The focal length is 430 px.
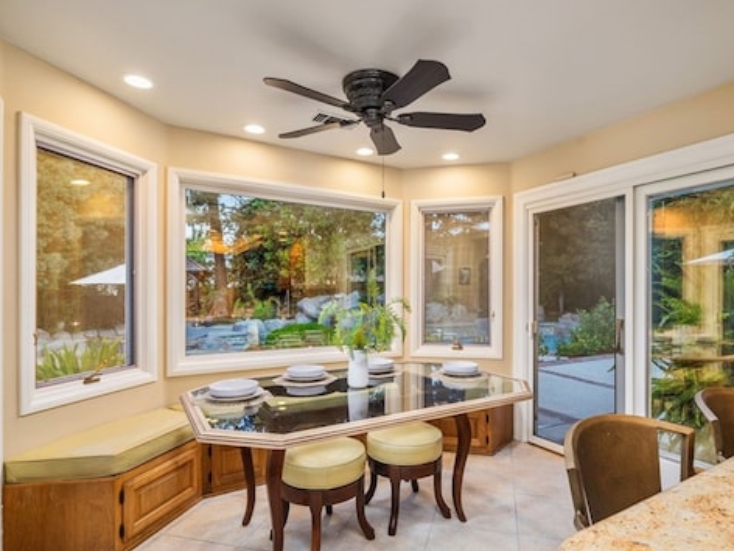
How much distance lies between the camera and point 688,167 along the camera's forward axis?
8.83ft

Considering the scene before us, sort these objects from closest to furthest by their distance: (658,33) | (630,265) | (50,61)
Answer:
1. (658,33)
2. (50,61)
3. (630,265)

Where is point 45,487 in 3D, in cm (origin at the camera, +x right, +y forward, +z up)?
(-161, 226, -108)

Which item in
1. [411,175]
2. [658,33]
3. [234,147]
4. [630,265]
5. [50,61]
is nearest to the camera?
[658,33]

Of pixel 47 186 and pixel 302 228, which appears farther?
pixel 302 228

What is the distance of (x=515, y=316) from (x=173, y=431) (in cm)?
290

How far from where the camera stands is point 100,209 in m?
2.98

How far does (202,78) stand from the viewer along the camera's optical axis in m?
2.69

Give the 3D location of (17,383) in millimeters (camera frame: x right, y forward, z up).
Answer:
(-1815, 2371, -572)

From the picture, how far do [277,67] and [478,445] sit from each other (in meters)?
3.22

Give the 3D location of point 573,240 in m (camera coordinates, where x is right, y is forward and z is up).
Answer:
(1.78, 3.60, 0.30)

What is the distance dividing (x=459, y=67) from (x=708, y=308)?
2227mm

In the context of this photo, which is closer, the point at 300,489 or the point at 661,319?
the point at 300,489

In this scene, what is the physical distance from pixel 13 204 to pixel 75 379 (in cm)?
108

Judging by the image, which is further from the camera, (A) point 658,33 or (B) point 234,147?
(B) point 234,147

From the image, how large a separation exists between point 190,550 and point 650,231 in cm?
359

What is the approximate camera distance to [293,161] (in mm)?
3865

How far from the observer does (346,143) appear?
12.1ft

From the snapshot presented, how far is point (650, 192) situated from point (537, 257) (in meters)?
1.10

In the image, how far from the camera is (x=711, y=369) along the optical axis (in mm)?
2672

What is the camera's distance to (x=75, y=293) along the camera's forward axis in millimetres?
2818

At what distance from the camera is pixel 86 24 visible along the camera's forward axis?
7.23ft

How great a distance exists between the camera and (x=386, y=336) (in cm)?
259
